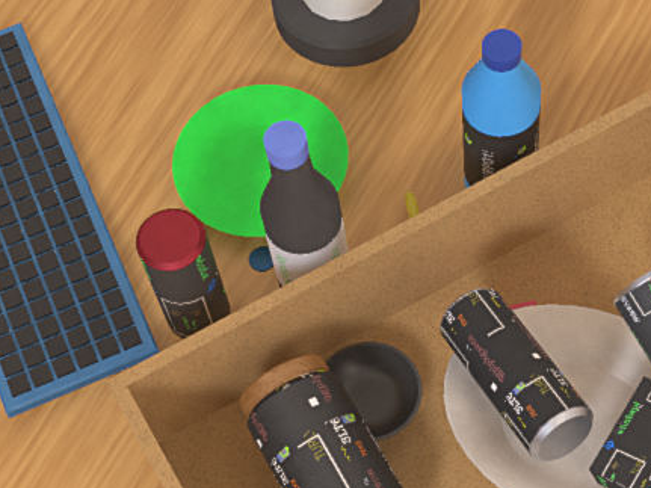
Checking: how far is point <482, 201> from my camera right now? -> ~4.0 feet
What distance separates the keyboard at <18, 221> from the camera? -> ~4.5 feet
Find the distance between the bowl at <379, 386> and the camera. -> ~4.2 feet
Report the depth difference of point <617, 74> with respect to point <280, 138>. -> ~0.9 feet
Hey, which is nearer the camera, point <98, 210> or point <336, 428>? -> point <336, 428>
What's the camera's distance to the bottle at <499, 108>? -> ~4.0 feet
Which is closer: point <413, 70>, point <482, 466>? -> point <482, 466>
